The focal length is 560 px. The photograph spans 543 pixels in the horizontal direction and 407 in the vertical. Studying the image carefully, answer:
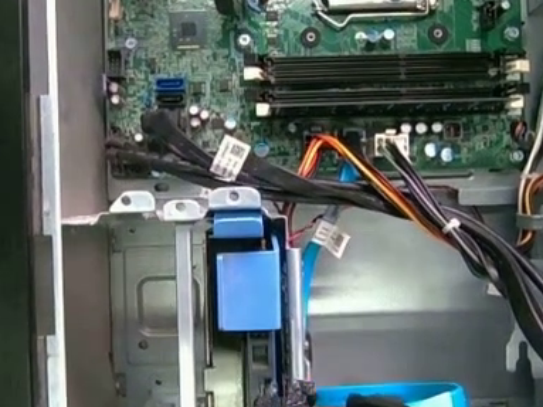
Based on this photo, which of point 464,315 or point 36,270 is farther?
point 464,315

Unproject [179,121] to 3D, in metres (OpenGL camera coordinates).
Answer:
(-0.050, 0.044, -0.299)

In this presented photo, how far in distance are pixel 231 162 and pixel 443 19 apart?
166 millimetres

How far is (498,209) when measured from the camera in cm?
34.2

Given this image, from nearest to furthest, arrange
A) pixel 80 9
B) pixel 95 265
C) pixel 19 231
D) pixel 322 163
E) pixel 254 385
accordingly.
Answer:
pixel 19 231
pixel 254 385
pixel 80 9
pixel 95 265
pixel 322 163

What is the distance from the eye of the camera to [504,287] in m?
0.261

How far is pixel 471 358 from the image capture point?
35.0 cm

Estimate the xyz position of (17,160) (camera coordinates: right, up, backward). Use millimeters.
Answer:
(-78, 13, -168)

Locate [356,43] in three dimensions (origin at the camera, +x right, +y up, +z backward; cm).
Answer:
(4.9, 9.4, -32.9)

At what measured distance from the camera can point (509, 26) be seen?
1.089 ft

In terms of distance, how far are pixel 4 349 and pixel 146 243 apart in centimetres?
17.2

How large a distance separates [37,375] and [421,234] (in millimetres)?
245

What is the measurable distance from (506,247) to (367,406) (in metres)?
0.158

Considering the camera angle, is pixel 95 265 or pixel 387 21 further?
pixel 387 21

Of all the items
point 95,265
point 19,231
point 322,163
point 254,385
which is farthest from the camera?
point 322,163

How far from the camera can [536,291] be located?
0.257m

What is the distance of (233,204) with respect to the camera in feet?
0.611

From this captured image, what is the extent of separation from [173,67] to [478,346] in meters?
0.251

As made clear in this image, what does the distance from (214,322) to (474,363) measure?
8.75 inches

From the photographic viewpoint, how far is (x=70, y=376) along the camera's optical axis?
0.244 metres

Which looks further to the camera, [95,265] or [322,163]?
[322,163]

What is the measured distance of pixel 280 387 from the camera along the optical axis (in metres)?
0.196

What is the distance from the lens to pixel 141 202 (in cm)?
18.5
